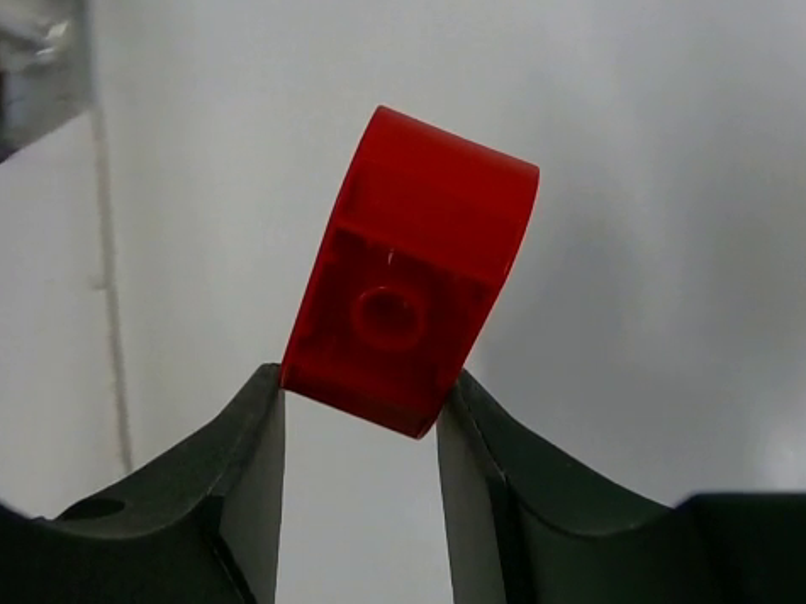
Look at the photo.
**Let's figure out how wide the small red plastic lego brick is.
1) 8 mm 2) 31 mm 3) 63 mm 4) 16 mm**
2)

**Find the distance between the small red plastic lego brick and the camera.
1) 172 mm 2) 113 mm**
2)

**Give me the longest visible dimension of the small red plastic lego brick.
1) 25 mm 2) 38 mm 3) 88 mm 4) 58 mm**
4)

